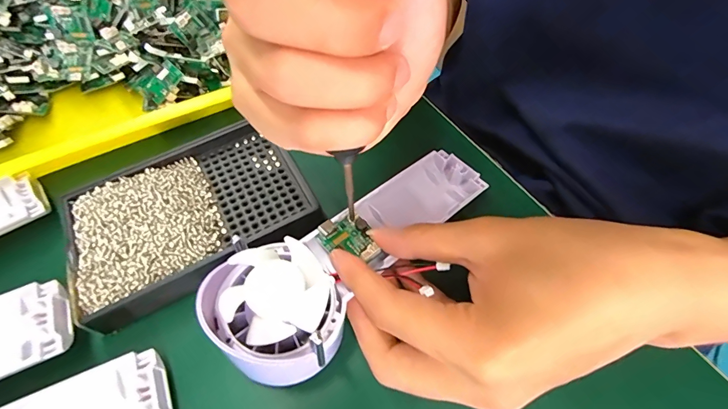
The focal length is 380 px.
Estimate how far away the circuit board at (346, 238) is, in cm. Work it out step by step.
Endpoints: (316, 234), (385, 256)
Real size ≈ 3.9 cm
Apparent size = √((385 − 316)² + (256 − 234)²) = 72 px
Distance from the camera = focal length × real size ÷ apparent size = 380 × 3.9 ÷ 72 = 20.6 cm
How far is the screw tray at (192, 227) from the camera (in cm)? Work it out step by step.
Endpoints: (69, 290), (301, 174)
Real size ≈ 16.1 cm
Apparent size = √((301 − 69)² + (290 − 174)²) = 259 px
Distance from the camera = focal length × real size ÷ apparent size = 380 × 16.1 ÷ 259 = 23.6 cm
